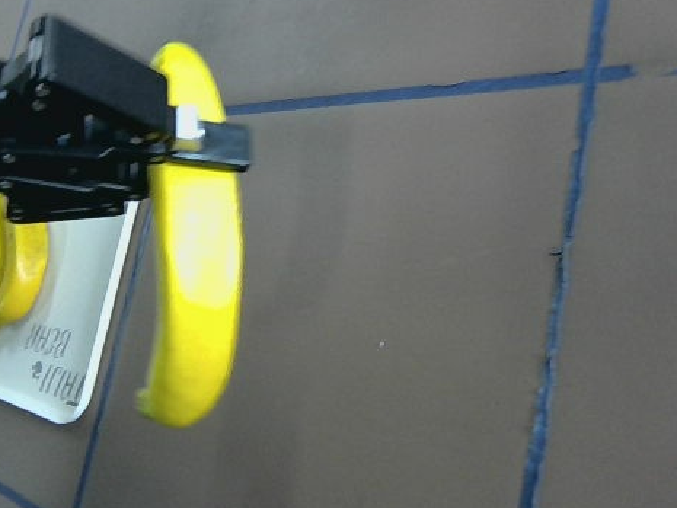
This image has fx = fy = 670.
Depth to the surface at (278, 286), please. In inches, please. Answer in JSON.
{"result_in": 20.7}
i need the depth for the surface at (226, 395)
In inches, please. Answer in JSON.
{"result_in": 21.0}
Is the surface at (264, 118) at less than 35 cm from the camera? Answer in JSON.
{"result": false}
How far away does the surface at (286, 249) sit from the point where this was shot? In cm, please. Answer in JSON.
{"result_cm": 53.0}
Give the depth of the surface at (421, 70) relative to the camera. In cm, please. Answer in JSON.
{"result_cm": 49.1}
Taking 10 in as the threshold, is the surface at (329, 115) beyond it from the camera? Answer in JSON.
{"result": true}
